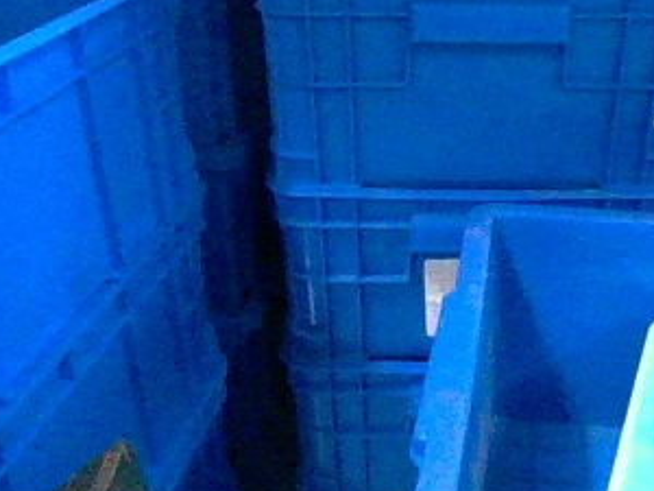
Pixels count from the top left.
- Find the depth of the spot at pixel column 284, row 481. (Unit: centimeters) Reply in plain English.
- Close to 84.2 cm.
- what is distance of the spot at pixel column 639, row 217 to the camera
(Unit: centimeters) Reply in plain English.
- Roughly 55.6 cm from the viewpoint.
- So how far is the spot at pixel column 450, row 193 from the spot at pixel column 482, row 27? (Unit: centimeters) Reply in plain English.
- I'd say 12.3 cm.
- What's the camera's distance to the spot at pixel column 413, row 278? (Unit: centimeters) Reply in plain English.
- Around 68.1 cm.
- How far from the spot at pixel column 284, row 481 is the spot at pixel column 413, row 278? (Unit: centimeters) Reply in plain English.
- About 27.6 cm, straight-line.
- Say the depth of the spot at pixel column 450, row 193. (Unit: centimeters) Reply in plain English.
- Somewhere near 64.3 cm.
